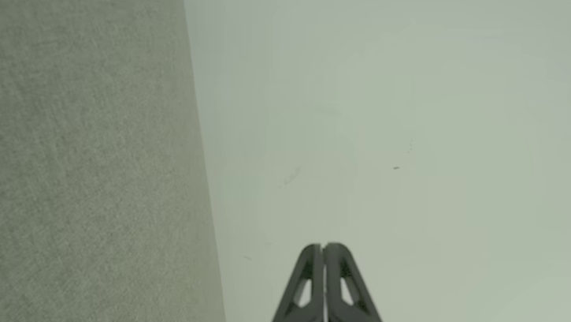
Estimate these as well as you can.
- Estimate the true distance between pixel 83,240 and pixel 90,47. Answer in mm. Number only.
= 86
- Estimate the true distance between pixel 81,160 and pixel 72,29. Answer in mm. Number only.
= 54
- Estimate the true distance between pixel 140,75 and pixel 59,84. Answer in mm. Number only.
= 71
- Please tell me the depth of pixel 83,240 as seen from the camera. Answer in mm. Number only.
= 175
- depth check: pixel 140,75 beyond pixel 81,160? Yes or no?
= yes
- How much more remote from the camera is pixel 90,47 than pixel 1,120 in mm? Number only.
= 47
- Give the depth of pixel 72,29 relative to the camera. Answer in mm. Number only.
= 171
